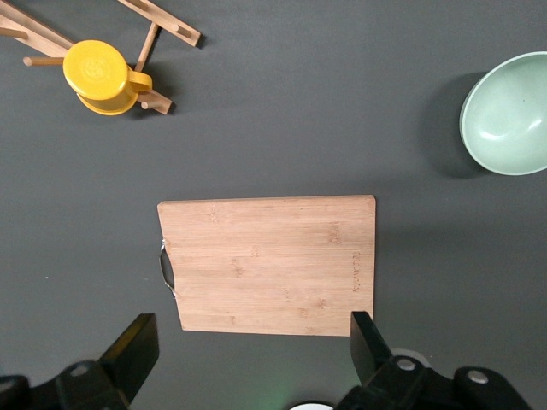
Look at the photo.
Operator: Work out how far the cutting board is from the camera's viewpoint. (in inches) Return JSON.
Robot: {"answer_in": 20.6}
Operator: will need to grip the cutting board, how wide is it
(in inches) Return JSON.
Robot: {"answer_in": 12.8}
